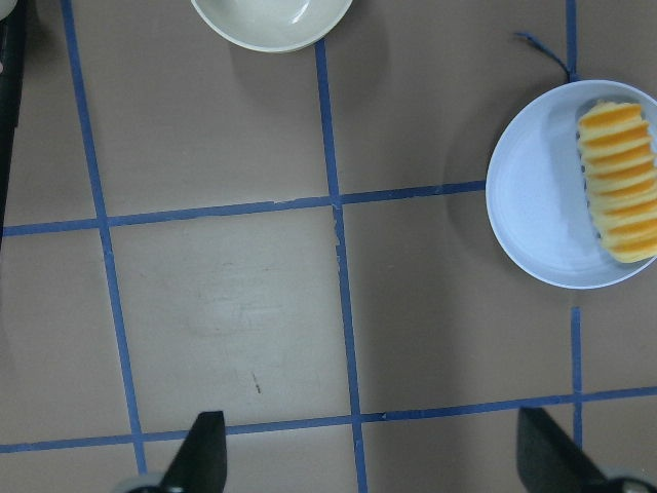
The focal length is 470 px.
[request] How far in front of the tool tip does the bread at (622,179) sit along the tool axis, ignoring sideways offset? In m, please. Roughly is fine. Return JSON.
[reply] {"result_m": 0.29}
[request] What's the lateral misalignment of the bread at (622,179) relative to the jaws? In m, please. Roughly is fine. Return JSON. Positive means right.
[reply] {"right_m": 0.26}
